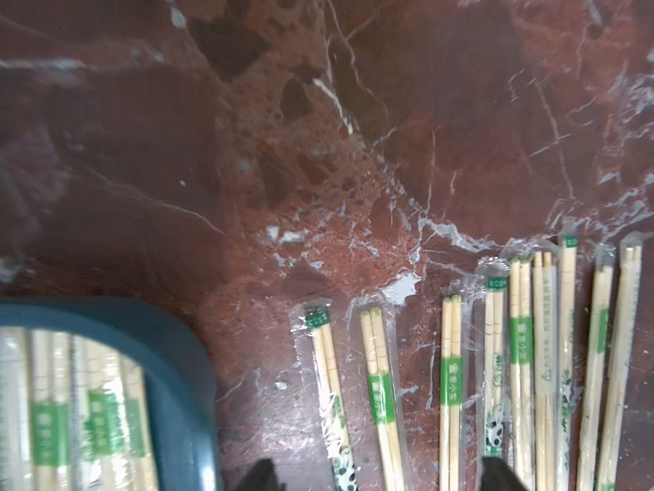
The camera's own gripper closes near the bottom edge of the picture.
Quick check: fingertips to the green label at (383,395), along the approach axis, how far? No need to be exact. Around 0.08 metres.
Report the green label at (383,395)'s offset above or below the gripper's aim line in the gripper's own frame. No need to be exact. Down 0.05 metres.
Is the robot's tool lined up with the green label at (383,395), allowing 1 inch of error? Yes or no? No.
